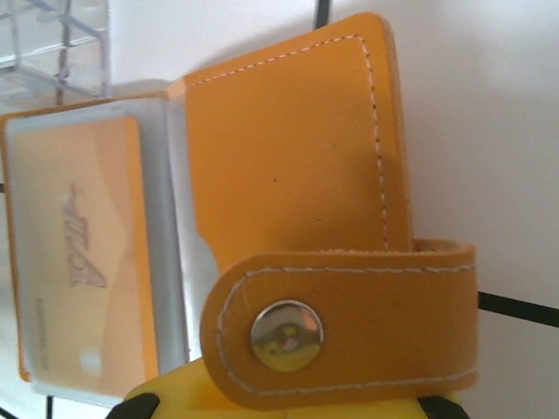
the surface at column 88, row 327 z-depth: 13 centimeters
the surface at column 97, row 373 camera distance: 13 centimeters
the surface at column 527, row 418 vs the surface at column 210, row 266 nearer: the surface at column 527, row 418
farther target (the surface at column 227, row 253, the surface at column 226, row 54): the surface at column 226, row 54
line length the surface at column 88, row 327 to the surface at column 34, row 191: 5 centimeters
